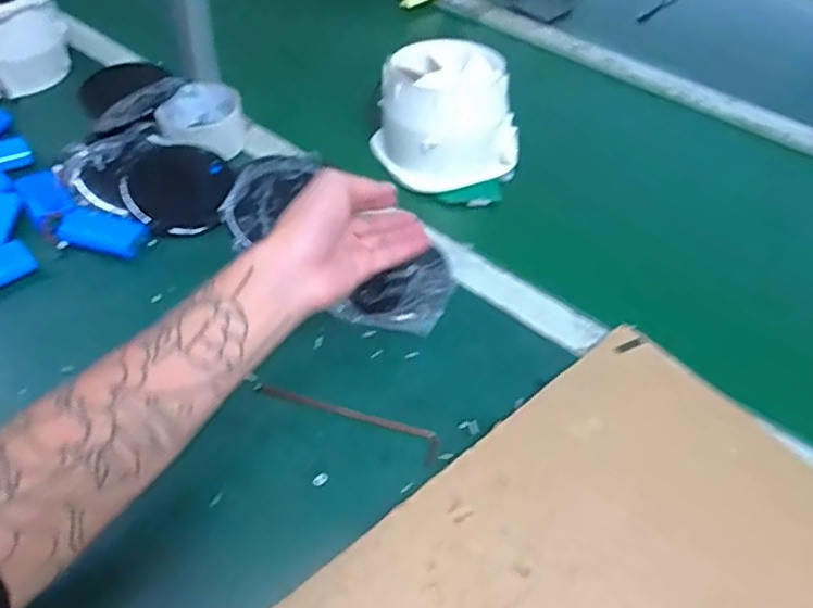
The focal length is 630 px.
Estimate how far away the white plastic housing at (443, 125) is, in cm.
64.9
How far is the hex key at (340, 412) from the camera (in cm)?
45.7
